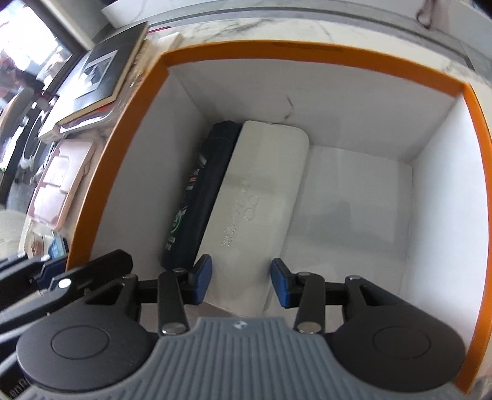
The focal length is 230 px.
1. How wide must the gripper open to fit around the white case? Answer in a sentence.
It measures about 5.9 cm.
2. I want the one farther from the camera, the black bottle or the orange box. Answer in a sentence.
It's the black bottle.
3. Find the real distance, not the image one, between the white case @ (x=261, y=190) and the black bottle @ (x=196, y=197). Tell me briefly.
~5.0 cm
